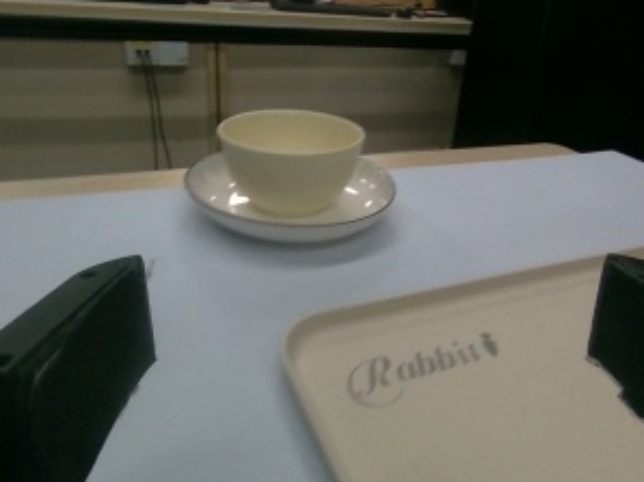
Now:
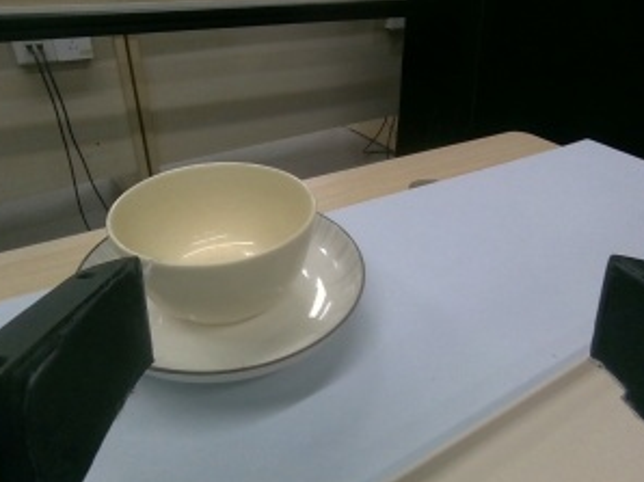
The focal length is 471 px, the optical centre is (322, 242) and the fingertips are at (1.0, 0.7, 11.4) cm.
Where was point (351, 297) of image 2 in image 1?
[380, 204]
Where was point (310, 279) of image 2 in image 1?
[350, 194]
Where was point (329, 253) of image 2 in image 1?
[368, 181]
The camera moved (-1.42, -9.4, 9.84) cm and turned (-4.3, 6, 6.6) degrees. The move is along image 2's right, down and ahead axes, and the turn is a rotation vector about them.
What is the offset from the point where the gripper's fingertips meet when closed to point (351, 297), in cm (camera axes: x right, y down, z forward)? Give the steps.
In image 1: (380, 204)
Lens distortion: small
Without the rotation = (380, 204) rotated by (4.3, -6, -6.6) degrees = (324, 165)
Parallax in y = 165 − 297 = -132 px
Pixels from centre = 165 − 242 = -77 px
Depth = (focal length × move down − pixels from centre × move ahead) / parallax = (471 × (-9.4) − (-77) × 9.84) / (-132) = (-4427.4 − (-757.68)) / (-132) = -3669.72 / (-132) = 27.8 cm
Right of the camera = (x − centre x) × depth / focal length = (351 − 322) × 27.8 / 471 = 1.7 cm
Down from the camera = (y − centre y) × depth / focal length = (297 − 242) × 27.8 / 471 = 3.2 cm
Offset = (right, down, depth) − fingertips = (1.7, 3.2, 27.8) − (1.0, 0.7, 11.4) = (0.7, 2.5, 16.4) cm
Would the fingertips close on that exact spot? no
